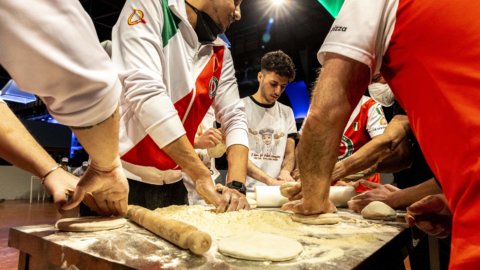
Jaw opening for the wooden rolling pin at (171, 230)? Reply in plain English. Around 2.0 inches, I'd say.
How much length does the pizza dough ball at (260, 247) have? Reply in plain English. I'd guess 7.5 inches.
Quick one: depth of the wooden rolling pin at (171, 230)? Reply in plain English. Close to 42.9 inches.
